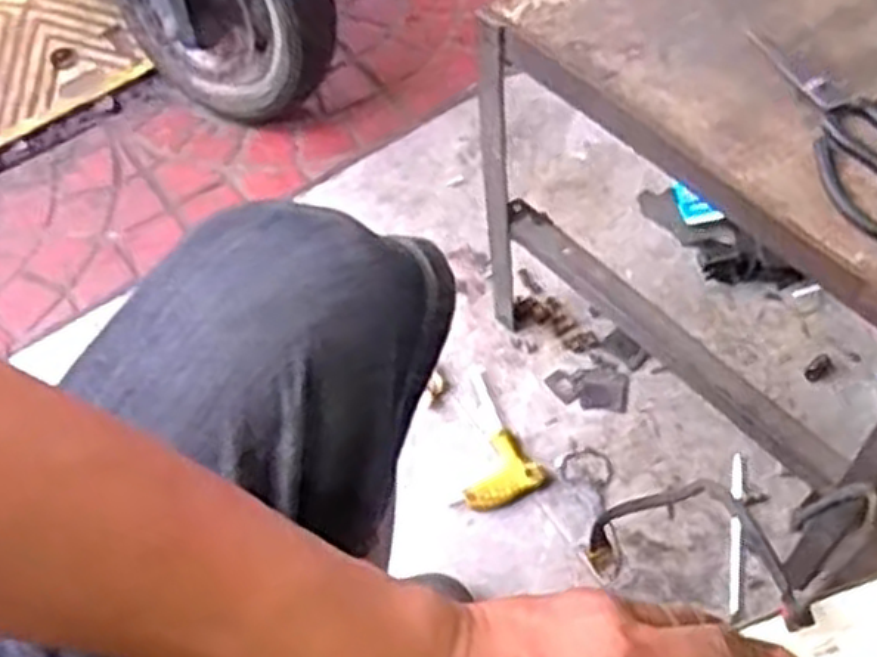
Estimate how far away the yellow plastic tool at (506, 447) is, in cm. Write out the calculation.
Edge pixels: (472, 374), (545, 486)
True size across the line of sight ≈ 11.6 cm
Size in pixels = √((545 - 472)² + (486 - 374)²) = 134 px
Focal length ≈ 1040 px
Depth = focal length · true size / size in pixels = 1040 · 11.6 / 134 = 90.0 cm
